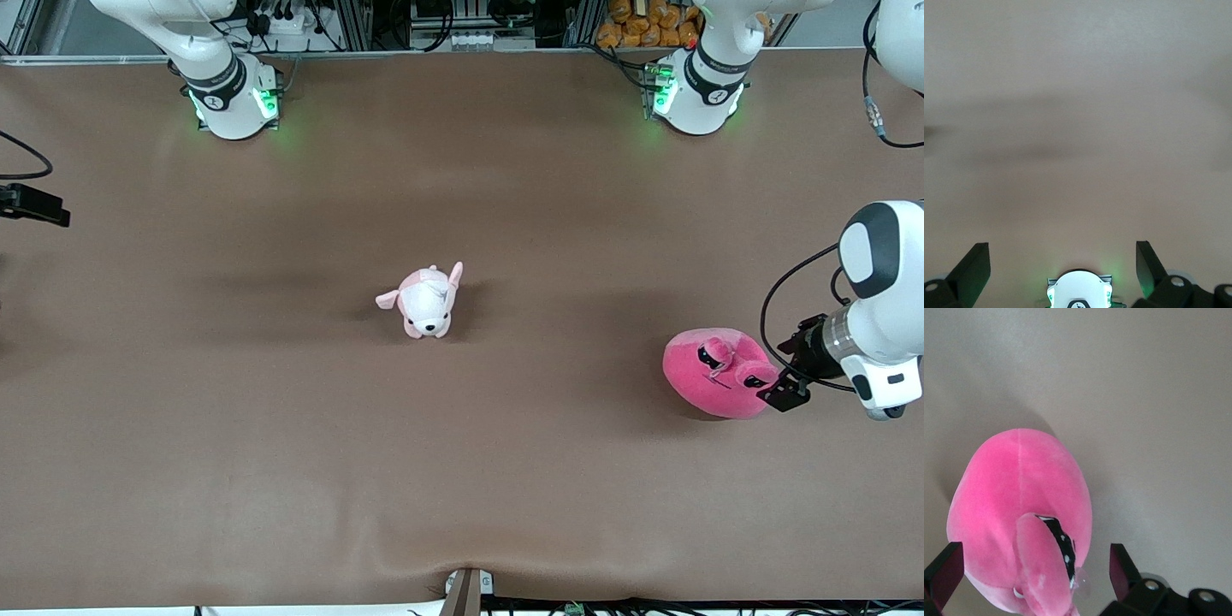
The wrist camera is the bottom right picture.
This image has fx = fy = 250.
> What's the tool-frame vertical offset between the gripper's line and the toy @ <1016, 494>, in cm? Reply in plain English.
Looks like 3.9 centimeters up.
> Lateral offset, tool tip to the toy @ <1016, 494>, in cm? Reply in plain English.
Approximately 1.7 centimeters left.
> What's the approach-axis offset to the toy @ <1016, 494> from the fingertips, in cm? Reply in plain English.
2.2 centimeters.
